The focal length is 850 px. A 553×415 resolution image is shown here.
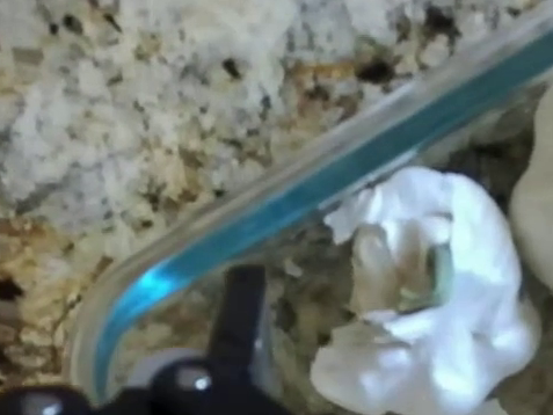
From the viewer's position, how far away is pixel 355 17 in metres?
0.188

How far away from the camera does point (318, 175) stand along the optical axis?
0.640ft

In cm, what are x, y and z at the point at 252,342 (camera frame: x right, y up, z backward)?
(-0.3, -2.0, -12.8)

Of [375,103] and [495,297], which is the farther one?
[375,103]

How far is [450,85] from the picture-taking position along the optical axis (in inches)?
7.35

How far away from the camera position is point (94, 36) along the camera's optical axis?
0.198m

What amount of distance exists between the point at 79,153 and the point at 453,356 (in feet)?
0.333

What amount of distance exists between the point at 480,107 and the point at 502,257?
4.1 centimetres

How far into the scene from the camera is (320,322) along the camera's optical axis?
0.675 ft

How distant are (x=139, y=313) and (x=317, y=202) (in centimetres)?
5.3

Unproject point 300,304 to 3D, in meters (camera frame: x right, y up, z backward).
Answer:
(0.006, -0.023, -0.205)

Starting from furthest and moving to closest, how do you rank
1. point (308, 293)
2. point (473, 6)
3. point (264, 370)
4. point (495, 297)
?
point (308, 293)
point (473, 6)
point (495, 297)
point (264, 370)

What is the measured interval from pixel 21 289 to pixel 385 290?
10.2 centimetres

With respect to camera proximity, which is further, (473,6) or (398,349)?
(473,6)

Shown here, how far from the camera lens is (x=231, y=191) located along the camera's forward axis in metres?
0.202

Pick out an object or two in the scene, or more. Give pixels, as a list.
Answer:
- glass bowl [386,147]

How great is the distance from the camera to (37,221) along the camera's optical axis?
0.212 m

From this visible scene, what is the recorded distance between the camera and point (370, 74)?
191 mm
